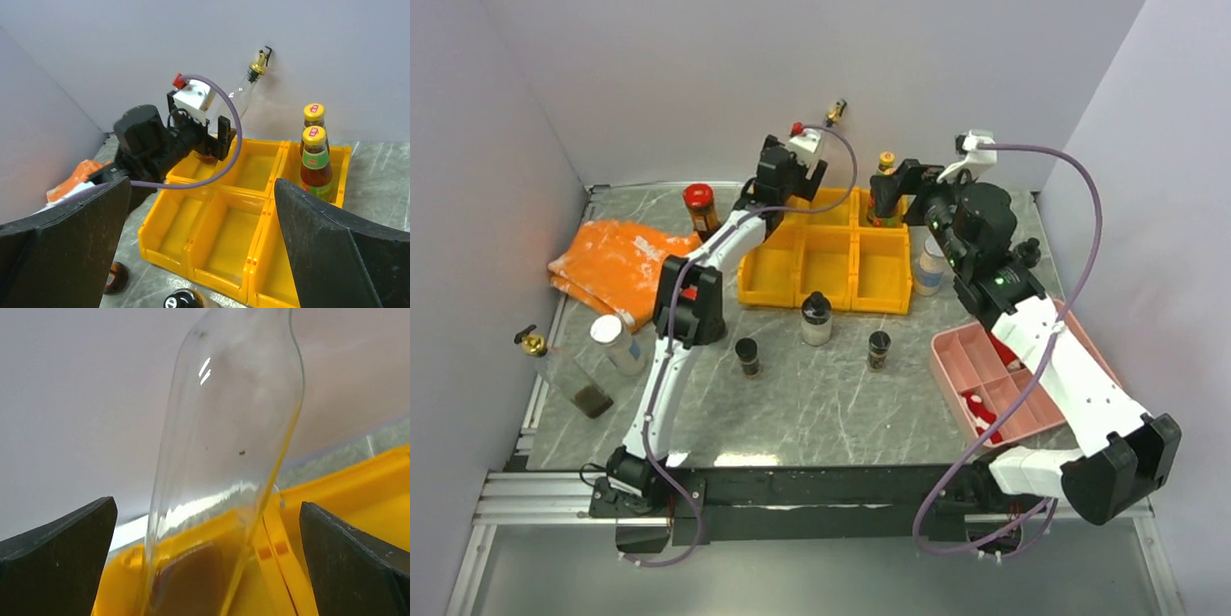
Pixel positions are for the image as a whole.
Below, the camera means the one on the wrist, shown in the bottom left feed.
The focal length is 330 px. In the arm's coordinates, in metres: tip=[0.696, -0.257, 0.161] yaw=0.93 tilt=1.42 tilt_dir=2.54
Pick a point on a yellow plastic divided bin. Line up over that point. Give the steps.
Yellow plastic divided bin: at (390, 517)
Going straight down, the gripper lands at: (254, 571)
Gap right in the image ≈ 0.103 m
Gap up in the image ≈ 0.034 m
Image right, in the arm's axes = (cos(yaw), sin(yaw)) = (cos(0.93), sin(0.93)) = (0.598, 0.802)
Image up, in the arm's axes = (-sin(yaw), cos(yaw)) = (-0.802, 0.598)
Move = gap right · image right + gap up · image up = 0.103 · (0.598, 0.802) + 0.034 · (-0.802, 0.598) = (0.034, 0.103) m
Goal = tip + move = (0.696, -0.257) + (0.034, 0.103) = (0.730, -0.154) m
Length of the move = √(0.034² + 0.103²) = 0.108 m
Lined up before the move (within 0.02 m)? 0.108 ≥ 0.02, so no
